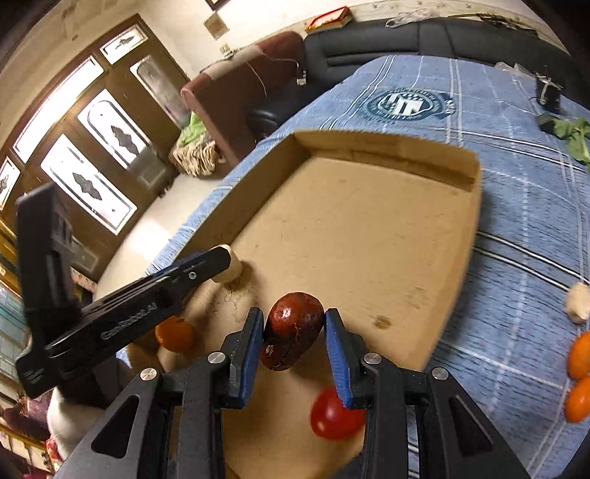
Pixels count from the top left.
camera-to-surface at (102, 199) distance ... 2171 millimeters
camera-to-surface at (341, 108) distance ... 313 millimeters
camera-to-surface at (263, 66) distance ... 1176 millimeters
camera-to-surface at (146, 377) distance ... 57 millimeters
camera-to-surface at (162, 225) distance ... 2160 millimeters
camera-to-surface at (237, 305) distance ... 178 millimeters
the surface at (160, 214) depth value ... 2372 millimeters
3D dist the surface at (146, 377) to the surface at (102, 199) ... 3286 millimeters
